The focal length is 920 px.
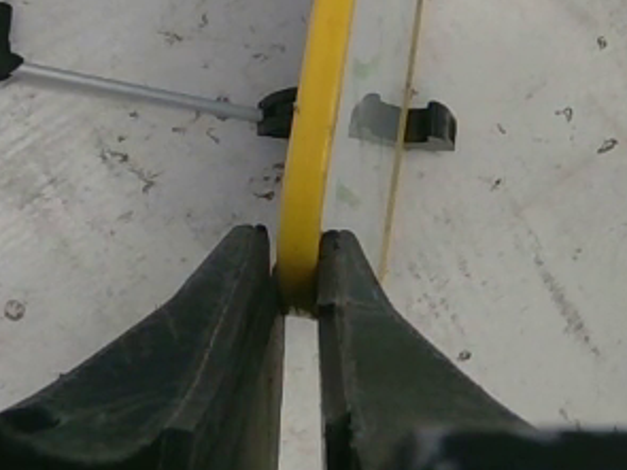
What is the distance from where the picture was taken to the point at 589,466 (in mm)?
33

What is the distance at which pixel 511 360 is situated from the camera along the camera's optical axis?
369 mm

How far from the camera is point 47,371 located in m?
0.312

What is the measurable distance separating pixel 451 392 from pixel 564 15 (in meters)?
0.331

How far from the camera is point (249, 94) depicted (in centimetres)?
33.6

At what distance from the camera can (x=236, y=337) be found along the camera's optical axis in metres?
0.099

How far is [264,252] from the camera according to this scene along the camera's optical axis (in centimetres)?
13.2

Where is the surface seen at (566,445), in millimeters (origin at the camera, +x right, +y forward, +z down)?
(9, 34, 7)

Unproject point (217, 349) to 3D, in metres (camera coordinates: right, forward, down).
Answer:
(-0.010, 0.094, 0.011)

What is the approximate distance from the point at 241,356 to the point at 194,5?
0.254m

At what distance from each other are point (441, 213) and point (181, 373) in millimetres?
281

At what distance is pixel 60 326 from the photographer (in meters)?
0.314

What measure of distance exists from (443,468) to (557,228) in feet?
1.173

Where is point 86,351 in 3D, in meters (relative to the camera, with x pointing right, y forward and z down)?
(-0.076, 0.316, 0.039)

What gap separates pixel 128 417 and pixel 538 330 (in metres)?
0.316

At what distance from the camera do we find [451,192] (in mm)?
362

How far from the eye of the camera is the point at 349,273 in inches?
4.69

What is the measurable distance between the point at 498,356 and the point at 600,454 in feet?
1.121
